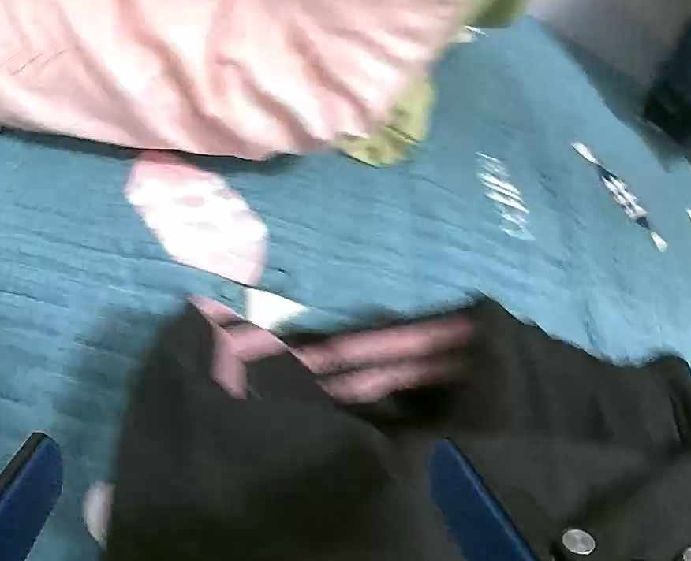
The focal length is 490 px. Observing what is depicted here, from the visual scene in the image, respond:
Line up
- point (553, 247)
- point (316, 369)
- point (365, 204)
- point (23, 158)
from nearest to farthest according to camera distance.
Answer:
point (316, 369), point (23, 158), point (365, 204), point (553, 247)

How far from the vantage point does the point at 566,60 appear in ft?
2.46

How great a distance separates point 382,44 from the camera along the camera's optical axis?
9.46 inches

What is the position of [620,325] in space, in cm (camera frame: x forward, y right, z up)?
(40.9, 26.6, -3.8)

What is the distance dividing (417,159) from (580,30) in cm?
74.1

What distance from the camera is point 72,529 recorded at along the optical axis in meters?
0.17

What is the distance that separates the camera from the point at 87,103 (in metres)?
0.23

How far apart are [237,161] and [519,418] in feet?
0.78

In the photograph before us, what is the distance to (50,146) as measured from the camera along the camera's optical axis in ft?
0.86

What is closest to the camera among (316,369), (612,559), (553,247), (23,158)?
(612,559)

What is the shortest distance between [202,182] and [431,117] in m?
0.25

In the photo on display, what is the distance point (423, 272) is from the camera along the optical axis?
1.093ft

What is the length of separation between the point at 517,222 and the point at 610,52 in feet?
2.49

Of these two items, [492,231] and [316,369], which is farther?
[492,231]

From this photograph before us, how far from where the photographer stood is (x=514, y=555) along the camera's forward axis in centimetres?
7.3

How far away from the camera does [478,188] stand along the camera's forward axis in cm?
41.3

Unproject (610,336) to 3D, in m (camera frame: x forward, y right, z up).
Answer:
(0.393, 0.245, -0.046)

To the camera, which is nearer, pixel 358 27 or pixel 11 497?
pixel 11 497

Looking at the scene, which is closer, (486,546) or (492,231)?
(486,546)

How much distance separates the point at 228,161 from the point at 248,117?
0.07 meters

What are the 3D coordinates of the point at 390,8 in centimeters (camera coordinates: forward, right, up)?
(22.8, 3.0, 14.3)

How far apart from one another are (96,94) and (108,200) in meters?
0.07

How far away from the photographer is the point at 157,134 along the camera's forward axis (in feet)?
0.84
